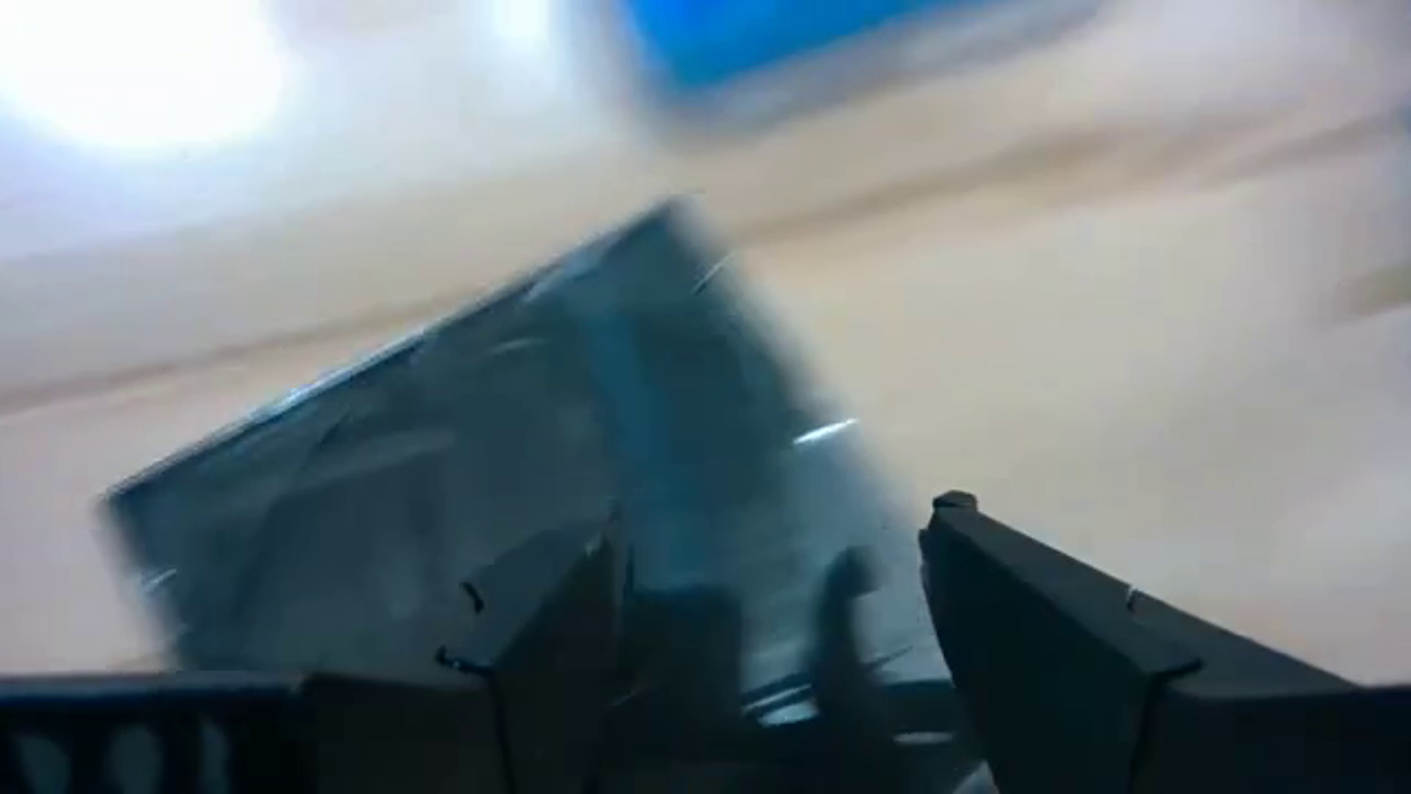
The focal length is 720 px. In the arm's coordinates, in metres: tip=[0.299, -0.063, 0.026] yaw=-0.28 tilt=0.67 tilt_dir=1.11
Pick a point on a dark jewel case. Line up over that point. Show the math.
Dark jewel case: pixel (477, 521)
Where the gripper would land: (734, 554)
Error right in the image ≈ -0.052 m
Error up in the image ≈ 0.006 m
Image right, in the arm's axes = (cos(yaw), sin(yaw)) = (cos(-0.28), sin(-0.28)) = (0.961, -0.276)
Image up, in the arm's axes = (-sin(yaw), cos(yaw)) = (0.276, 0.961)
Move = error right * image right + error up * image up = -0.052 * (0.961, -0.276) + 0.006 * (0.276, 0.961) = (-0.048, 0.020) m
Goal = tip + move = (0.299, -0.063) + (-0.048, 0.020) = (0.251, -0.043) m
Distance to move = sqrt((-0.048)^2 + 0.020^2) = 0.052 m
Lined up before moving (within 0.02 m)? 0.052 >= 0.02, so no
